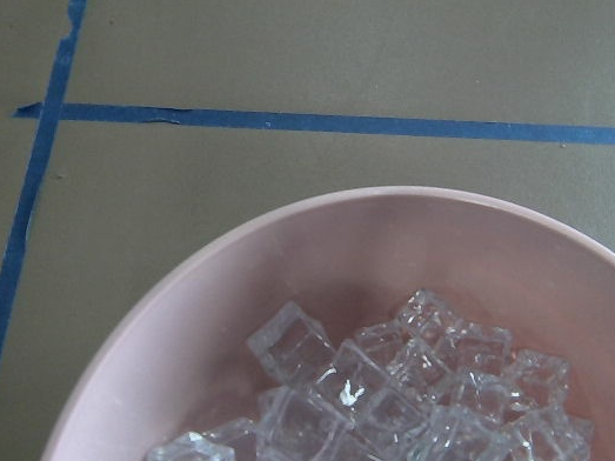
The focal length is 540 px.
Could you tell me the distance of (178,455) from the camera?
191 millimetres

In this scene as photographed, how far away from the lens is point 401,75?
0.296 m

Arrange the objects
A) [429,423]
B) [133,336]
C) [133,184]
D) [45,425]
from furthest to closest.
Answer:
[133,184] > [45,425] > [429,423] > [133,336]

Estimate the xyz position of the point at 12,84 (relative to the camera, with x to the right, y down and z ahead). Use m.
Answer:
(-0.157, -0.078, 0.298)

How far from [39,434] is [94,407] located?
0.106 m

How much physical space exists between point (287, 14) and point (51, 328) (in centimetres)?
20.6

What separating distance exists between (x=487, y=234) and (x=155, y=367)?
116 millimetres

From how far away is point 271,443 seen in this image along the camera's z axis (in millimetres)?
197

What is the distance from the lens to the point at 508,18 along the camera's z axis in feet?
1.013

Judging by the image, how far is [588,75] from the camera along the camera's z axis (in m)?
0.296

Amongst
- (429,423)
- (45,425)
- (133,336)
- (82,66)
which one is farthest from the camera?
(82,66)

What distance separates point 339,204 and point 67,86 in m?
0.200

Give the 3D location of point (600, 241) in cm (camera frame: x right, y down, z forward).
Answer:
(14.6, 0.6, 26.4)

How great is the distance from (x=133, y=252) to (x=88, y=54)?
0.118 meters

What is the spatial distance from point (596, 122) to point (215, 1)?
22.2cm

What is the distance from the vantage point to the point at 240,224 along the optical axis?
27.0 cm

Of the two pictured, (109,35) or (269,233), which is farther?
(109,35)

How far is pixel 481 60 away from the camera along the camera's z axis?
0.299 meters

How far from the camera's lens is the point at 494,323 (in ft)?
0.694

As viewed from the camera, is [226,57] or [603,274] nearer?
[603,274]

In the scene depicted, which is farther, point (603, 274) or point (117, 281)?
point (117, 281)

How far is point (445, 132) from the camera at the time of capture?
0.285 meters

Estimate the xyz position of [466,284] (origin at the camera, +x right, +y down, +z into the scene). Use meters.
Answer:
(0.060, 0.020, 0.204)
